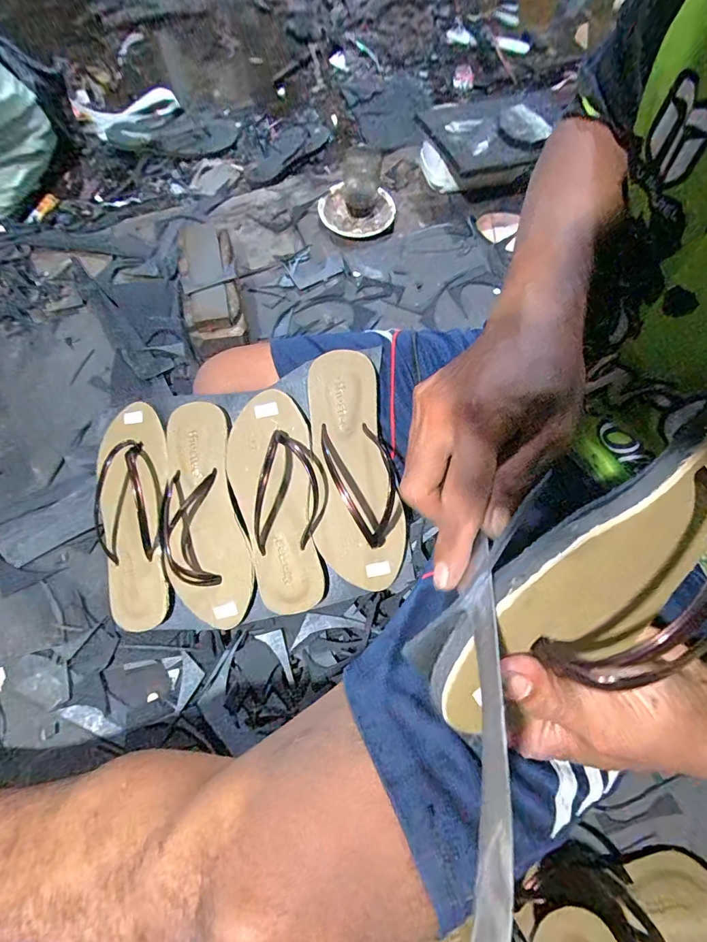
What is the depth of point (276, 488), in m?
0.441
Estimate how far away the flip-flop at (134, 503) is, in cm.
47.7
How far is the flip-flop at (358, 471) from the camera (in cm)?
44.9
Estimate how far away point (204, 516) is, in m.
0.454
